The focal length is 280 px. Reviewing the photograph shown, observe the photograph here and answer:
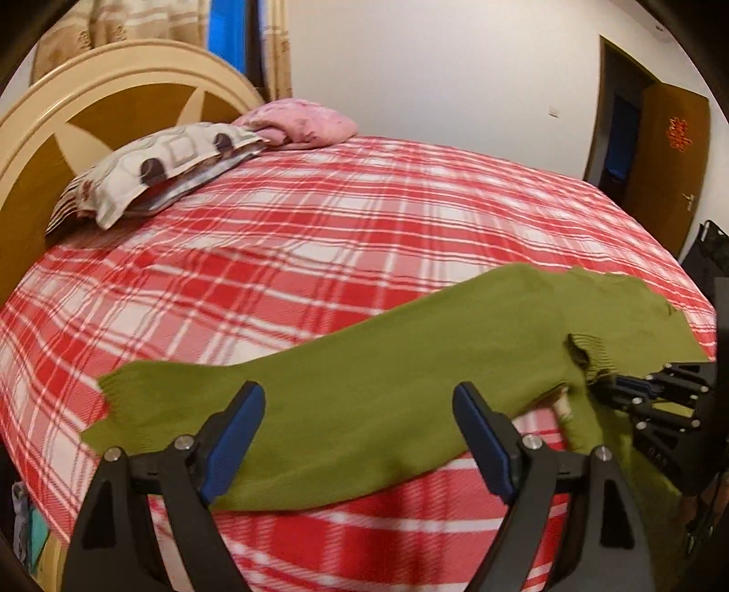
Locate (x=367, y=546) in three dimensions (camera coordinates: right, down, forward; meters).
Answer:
(0.006, 0.124, 0.108)

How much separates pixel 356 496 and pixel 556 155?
256.8 centimetres

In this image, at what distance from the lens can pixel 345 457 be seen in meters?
0.137

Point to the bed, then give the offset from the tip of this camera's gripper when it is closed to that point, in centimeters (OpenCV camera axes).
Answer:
(318,218), offset (-5.4, -16.7, 25.5)

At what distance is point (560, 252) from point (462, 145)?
5.826 ft

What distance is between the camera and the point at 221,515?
11.3cm

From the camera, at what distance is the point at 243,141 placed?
643mm

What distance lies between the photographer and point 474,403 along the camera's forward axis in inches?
3.64

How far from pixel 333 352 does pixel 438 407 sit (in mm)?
82

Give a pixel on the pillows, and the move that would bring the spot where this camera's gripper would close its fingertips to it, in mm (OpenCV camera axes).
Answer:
(151, 173), offset (-382, -291, 237)

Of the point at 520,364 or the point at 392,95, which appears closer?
the point at 520,364

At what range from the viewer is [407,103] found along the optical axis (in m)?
1.518

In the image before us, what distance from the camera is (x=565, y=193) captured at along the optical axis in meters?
0.709

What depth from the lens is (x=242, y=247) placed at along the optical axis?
1.009 ft

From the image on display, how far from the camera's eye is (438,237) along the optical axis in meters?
0.357

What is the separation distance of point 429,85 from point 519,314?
1.984 m

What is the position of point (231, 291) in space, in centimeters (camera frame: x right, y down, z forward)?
(-12.2, -1.9, 25.4)

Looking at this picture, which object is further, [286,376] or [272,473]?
[286,376]

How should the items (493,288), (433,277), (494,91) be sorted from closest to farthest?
(493,288)
(433,277)
(494,91)

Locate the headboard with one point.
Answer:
[59,136]
